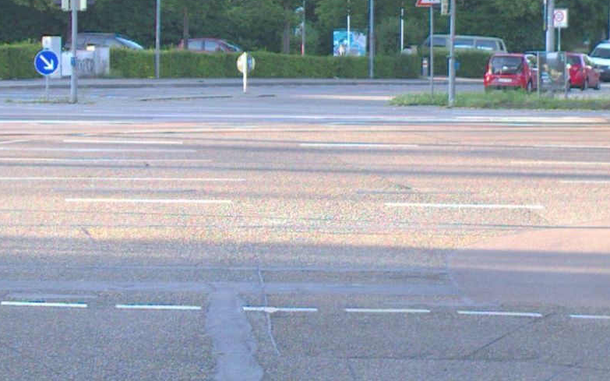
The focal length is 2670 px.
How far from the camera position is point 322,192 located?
26.9 m

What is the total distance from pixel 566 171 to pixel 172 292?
1384 centimetres

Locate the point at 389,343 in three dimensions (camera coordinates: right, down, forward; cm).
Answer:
(46, 83, 1462)

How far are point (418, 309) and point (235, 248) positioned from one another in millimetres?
3981

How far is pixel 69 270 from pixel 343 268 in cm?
203

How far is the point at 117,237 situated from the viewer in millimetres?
21081

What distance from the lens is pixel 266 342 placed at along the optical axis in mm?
14378

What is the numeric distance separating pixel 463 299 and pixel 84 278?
99.2 inches

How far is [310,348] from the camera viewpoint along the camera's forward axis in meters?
14.3

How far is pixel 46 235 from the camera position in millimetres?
21161

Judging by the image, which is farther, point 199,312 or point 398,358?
point 199,312

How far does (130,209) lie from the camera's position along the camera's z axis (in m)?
23.9

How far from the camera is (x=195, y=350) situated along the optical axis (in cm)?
1403

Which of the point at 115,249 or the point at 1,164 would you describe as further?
the point at 1,164

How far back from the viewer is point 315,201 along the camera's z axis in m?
25.4

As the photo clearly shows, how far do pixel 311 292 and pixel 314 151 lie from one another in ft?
52.9

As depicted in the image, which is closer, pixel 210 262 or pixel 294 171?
pixel 210 262

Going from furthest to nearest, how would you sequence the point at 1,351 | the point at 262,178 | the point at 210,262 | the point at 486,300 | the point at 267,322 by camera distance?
the point at 262,178, the point at 210,262, the point at 486,300, the point at 267,322, the point at 1,351

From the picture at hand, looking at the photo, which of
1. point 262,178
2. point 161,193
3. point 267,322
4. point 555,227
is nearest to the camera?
point 267,322

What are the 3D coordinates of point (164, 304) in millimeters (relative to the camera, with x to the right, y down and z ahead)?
(-858, 688, 16316)

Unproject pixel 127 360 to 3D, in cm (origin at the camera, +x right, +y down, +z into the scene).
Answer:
(-90, 86, 1358)

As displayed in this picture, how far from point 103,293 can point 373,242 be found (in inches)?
193

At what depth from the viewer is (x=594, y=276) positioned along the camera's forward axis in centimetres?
1889
